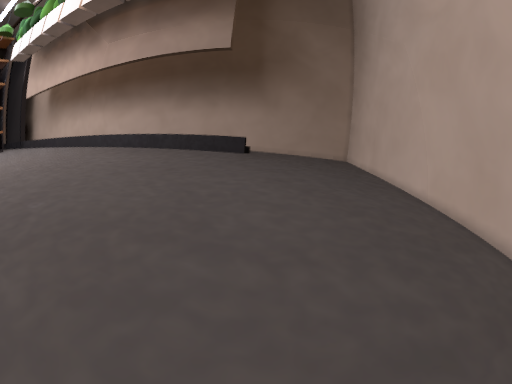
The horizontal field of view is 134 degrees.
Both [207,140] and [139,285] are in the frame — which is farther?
[207,140]

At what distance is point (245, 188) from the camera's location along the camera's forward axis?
2.265 feet

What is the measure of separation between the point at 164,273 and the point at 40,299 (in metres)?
0.168

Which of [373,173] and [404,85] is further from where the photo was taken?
[373,173]

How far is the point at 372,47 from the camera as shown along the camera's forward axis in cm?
125.9

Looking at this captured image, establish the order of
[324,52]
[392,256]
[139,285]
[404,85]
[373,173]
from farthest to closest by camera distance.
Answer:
1. [324,52]
2. [373,173]
3. [404,85]
4. [392,256]
5. [139,285]

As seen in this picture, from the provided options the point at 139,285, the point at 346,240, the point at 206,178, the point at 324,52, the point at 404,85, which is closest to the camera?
the point at 139,285

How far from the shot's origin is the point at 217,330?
173mm

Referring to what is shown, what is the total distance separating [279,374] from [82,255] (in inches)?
11.72

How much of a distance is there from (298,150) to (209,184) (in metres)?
1.560

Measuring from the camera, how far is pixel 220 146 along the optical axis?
71.74 inches

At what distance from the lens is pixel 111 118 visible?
234.5 centimetres

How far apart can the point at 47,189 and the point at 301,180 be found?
37.80 inches

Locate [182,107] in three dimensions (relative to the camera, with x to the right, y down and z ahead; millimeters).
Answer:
(-800, -920, 2175)

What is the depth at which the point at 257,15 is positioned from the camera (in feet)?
5.897

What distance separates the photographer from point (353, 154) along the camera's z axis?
1829 millimetres

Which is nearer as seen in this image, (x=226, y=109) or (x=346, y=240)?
(x=346, y=240)

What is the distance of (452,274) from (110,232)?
1.946ft

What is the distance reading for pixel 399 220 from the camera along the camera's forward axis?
492mm

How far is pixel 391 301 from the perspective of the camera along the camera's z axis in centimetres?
21.0

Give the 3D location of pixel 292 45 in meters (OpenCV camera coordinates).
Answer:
(0.366, -1.470, 1.842)

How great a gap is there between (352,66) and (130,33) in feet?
7.551

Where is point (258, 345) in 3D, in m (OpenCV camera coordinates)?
(0.002, 0.135, 0.160)
